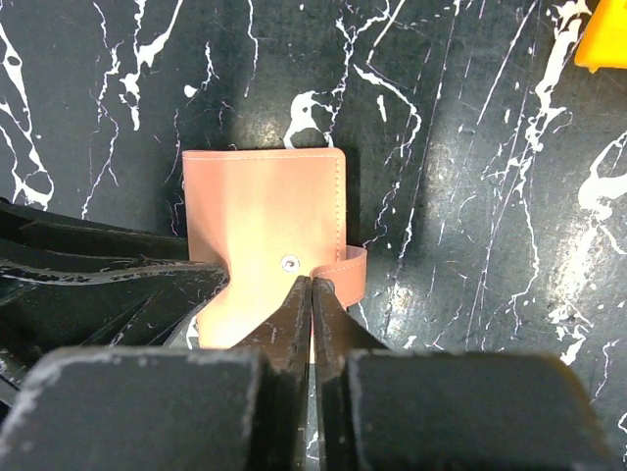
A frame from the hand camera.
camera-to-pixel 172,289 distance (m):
0.160
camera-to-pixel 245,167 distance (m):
0.165
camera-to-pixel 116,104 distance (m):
0.190
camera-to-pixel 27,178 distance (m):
0.211
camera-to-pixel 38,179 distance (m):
0.210
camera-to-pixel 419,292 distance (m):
0.188
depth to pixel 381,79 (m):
0.165
